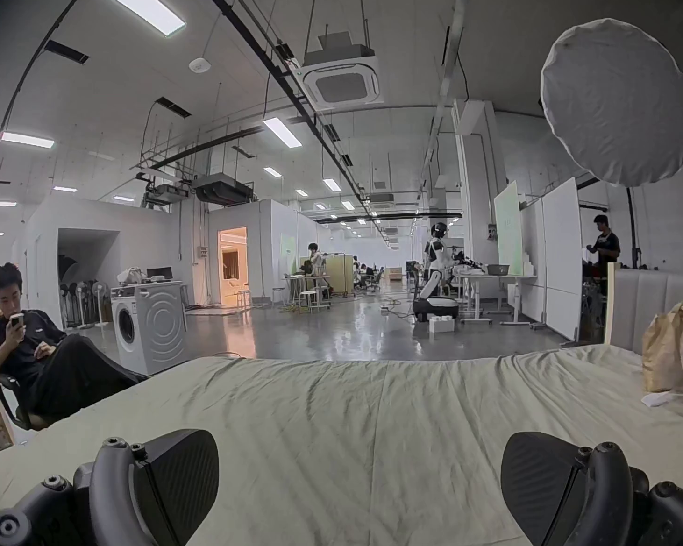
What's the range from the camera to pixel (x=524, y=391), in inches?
22.8 inches.

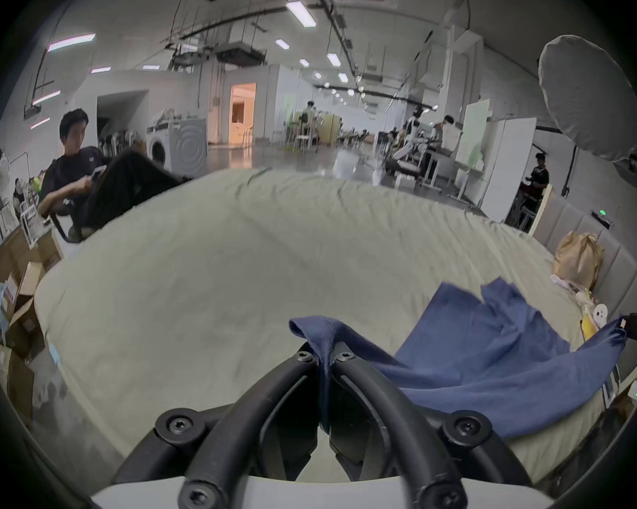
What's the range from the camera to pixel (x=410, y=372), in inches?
8.0 inches.

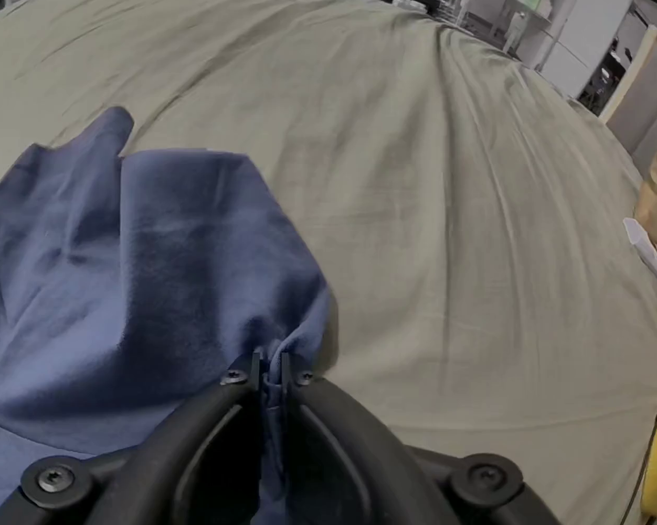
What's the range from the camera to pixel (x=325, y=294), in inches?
4.9 inches.

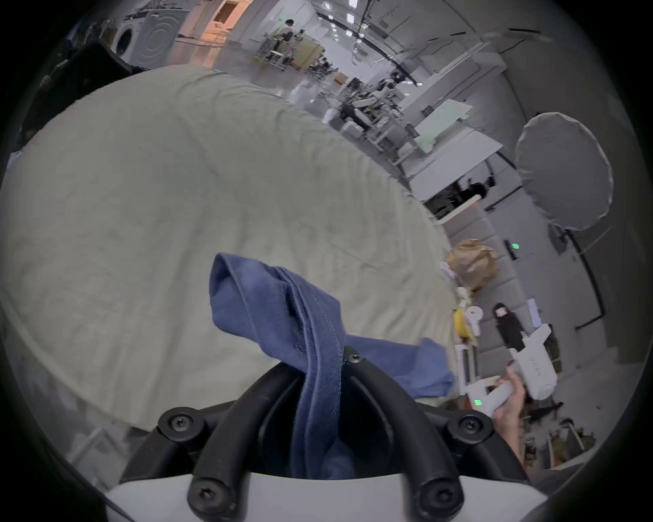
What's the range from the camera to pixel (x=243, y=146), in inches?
15.1 inches.

